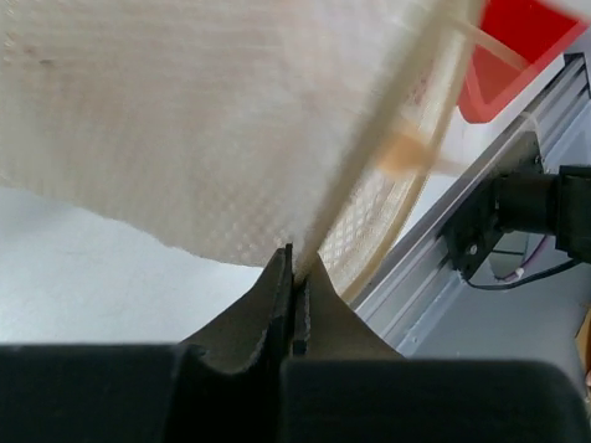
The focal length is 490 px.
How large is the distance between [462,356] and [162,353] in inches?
20.50

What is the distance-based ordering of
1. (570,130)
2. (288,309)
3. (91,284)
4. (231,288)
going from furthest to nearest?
(570,130), (231,288), (91,284), (288,309)

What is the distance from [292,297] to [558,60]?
0.633 metres

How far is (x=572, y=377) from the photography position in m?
0.732

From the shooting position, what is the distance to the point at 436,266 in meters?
0.460

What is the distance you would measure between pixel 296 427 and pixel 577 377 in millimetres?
875

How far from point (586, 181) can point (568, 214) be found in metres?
0.033

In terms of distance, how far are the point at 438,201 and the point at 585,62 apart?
0.380m

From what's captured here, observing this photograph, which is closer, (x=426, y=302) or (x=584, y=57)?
(x=426, y=302)

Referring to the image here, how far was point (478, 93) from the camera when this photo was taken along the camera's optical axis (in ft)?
1.104

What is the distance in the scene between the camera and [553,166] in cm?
60.0

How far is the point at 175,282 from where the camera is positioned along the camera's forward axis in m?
0.290

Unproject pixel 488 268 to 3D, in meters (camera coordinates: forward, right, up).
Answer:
(0.516, 0.209, -0.051)

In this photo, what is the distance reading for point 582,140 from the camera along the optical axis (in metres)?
0.662

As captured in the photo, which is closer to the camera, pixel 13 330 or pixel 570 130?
pixel 13 330

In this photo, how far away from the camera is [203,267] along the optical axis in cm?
30.0

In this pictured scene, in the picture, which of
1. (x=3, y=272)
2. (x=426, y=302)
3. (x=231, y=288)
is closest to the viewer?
(x=3, y=272)

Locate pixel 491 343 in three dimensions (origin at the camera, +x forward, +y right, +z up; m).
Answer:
(0.550, 0.224, -0.139)

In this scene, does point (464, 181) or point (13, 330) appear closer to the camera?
point (13, 330)

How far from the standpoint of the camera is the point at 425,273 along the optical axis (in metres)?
0.449

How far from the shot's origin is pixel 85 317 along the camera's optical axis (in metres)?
0.259

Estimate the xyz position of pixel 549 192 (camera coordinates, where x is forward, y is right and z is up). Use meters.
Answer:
(0.451, 0.243, 0.027)
